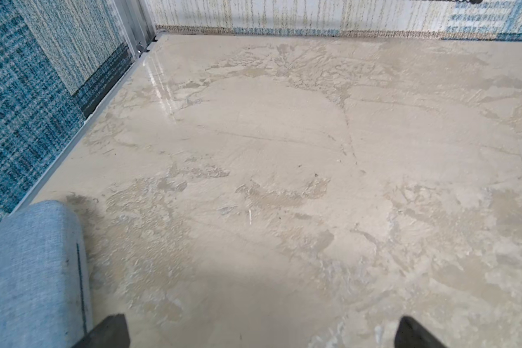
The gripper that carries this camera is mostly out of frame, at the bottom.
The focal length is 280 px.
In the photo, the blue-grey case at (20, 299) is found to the left of the gripper.
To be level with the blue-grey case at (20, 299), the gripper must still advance 4.2 cm.
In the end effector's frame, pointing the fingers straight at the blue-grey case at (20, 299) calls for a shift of 12.3 cm to the left and 3.2 cm down.
